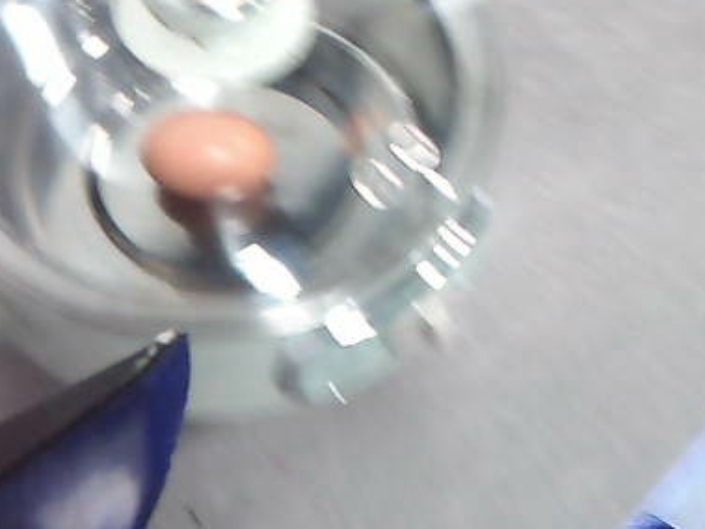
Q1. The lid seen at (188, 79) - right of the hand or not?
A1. no

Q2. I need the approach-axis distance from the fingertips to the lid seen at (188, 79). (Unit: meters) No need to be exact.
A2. Roughly 0.19 meters.

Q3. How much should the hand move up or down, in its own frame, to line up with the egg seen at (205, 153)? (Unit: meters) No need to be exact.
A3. Down by 0.03 meters.

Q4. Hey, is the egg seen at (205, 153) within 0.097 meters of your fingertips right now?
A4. no

